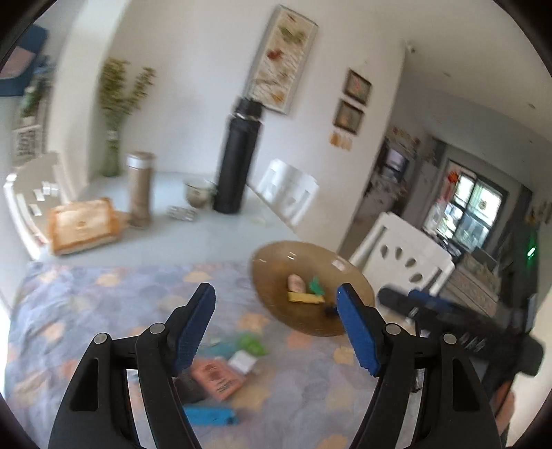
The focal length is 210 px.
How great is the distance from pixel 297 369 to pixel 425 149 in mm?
5821

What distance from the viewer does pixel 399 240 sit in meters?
0.708

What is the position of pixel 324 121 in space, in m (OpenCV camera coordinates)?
(0.324, -0.696, 1.201)

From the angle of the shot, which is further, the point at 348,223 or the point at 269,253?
the point at 348,223

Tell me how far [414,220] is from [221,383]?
5.773m

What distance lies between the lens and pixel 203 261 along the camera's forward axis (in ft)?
1.523

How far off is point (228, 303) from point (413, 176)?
557.5 centimetres

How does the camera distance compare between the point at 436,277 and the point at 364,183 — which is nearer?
the point at 436,277

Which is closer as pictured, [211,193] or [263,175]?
[211,193]

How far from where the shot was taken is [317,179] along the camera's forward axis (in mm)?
1436

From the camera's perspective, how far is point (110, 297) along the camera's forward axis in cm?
28.3

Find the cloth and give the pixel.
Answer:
[86,311]

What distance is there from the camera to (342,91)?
112.2cm

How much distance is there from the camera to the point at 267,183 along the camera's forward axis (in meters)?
1.093

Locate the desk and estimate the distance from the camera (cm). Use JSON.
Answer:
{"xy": [193, 238], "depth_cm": 53.1}

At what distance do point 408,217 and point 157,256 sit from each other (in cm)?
563.9

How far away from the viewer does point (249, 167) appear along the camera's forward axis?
0.656 metres

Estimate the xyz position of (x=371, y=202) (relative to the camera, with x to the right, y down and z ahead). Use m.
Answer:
(2.029, -0.574, 4.060)

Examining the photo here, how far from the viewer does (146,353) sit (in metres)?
0.060

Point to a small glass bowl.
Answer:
[198, 195]
